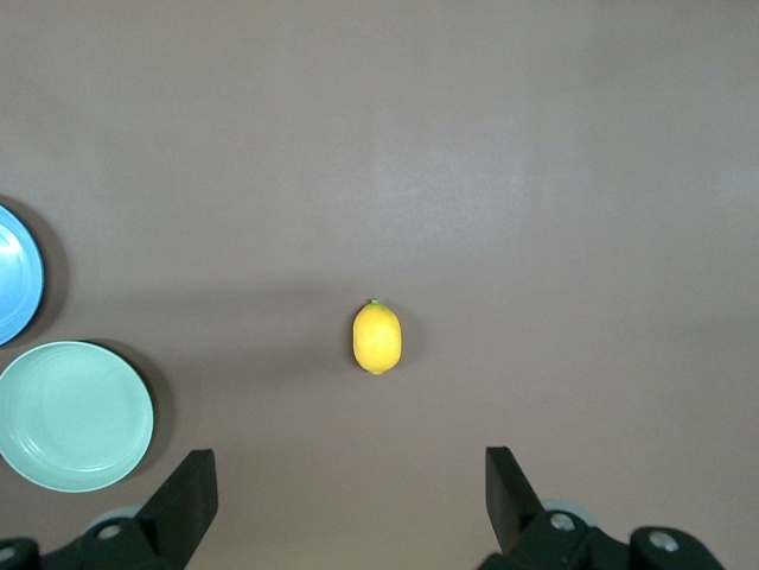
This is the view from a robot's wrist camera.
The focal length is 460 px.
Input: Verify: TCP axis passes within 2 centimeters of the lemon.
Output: No.
